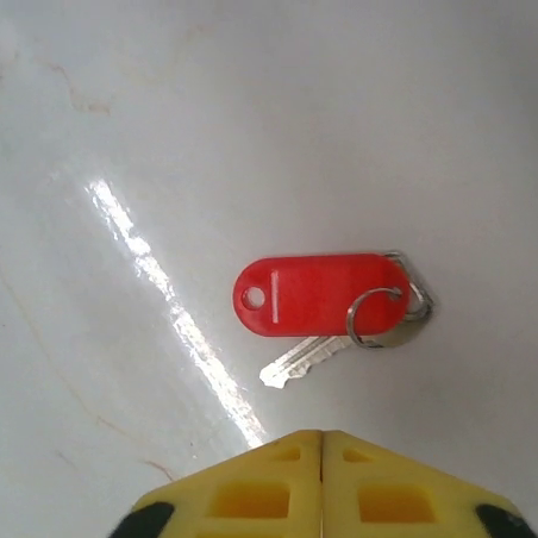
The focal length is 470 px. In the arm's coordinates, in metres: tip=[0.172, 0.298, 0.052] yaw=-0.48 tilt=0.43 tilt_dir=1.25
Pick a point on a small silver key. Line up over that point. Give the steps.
Small silver key: at (312, 350)
Going straight down, the gripper lands at: (332, 398)
Offset right in the picture ≈ -0.006 m
Offset up in the picture ≈ 0.013 m
Picture right, in the arm's axes = (cos(yaw), sin(yaw)) = (cos(-0.48), sin(-0.48)) = (0.887, -0.462)
Picture up, in the arm's axes = (-sin(yaw), cos(yaw)) = (0.462, 0.887)
Move = offset right · picture right + offset up · picture up = -0.006 · (0.887, -0.462) + 0.013 · (0.462, 0.887) = (0.001, 0.014) m
New position = tip + move = (0.172, 0.298) + (0.001, 0.014) = (0.173, 0.312) m
Distance to move = √(0.001² + 0.014²) = 0.014 m
Lined up to begin with (within 0.02 m)? 0.014 < 0.02, so yes
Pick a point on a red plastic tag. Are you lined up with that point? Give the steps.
Red plastic tag: at (296, 296)
Going straight down, the gripper lands at: (332, 398)
Offset right in the picture ≈ -0.009 m
Offset up in the picture ≈ 0.029 m
Picture right, in the arm's axes = (cos(yaw), sin(yaw)) = (cos(-0.48), sin(-0.48)) = (0.887, -0.462)
Picture up, in the arm's axes = (-sin(yaw), cos(yaw)) = (0.462, 0.887)
Move = offset right · picture right + offset up · picture up = -0.009 · (0.887, -0.462) + 0.029 · (0.462, 0.887) = (0.005, 0.030) m
New position = tip + move = (0.172, 0.298) + (0.005, 0.030) = (0.177, 0.328) m
Distance to move = √(0.005² + 0.030²) = 0.030 m
Lined up (within 0.02 m)? 0.030 ≥ 0.02, so no
